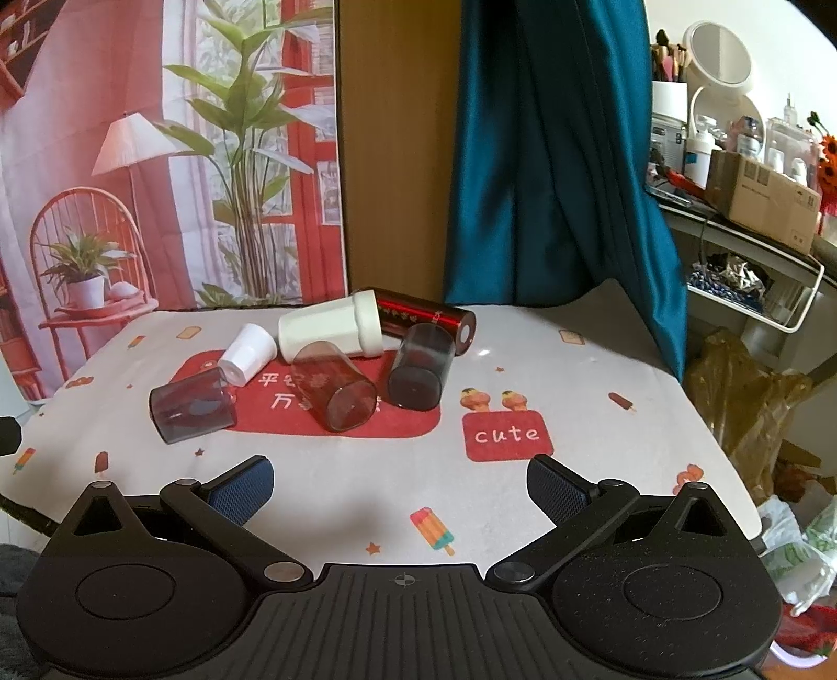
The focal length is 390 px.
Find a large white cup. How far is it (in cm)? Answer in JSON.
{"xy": [332, 330], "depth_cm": 49.0}
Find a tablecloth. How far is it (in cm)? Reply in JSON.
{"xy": [335, 502], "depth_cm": 33.6}
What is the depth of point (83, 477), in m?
0.329
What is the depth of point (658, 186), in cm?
43.4
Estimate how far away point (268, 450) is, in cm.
39.0
